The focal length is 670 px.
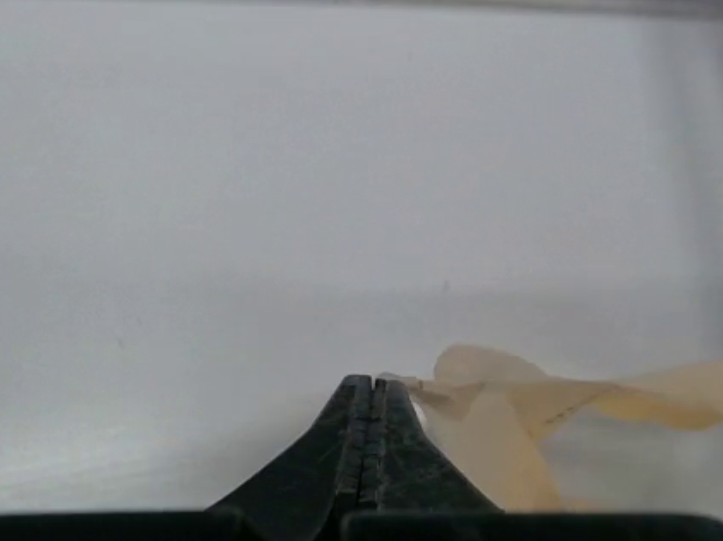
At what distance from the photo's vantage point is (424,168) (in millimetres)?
414

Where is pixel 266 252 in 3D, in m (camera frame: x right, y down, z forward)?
(-0.052, -0.010, 0.378)

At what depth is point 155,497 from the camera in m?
0.330

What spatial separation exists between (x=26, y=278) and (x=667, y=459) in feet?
1.230

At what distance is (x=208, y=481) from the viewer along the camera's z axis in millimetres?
337

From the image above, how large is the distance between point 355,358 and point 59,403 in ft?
0.497

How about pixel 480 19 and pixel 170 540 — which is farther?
pixel 480 19

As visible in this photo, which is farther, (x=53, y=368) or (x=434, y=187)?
(x=434, y=187)

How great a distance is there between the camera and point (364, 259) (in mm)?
389

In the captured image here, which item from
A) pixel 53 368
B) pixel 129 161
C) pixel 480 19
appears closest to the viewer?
pixel 53 368

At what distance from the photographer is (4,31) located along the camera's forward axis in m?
0.384

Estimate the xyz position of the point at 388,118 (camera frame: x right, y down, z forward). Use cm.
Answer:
(1.7, -9.3, 41.9)

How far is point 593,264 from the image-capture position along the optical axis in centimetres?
42.1

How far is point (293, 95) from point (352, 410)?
32.2 cm

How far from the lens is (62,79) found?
0.382m

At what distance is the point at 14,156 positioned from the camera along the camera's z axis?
365 mm

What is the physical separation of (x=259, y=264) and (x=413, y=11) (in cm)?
20.1

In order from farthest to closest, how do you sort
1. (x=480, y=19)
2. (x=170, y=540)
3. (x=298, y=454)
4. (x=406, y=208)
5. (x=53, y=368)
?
(x=480, y=19)
(x=406, y=208)
(x=53, y=368)
(x=298, y=454)
(x=170, y=540)

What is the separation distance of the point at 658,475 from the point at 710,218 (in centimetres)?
18.3

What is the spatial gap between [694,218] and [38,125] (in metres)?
0.410

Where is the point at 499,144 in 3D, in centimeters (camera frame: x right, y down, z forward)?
(8.9, -8.0, 43.1)

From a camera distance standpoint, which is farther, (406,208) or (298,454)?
(406,208)

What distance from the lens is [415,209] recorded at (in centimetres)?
40.5
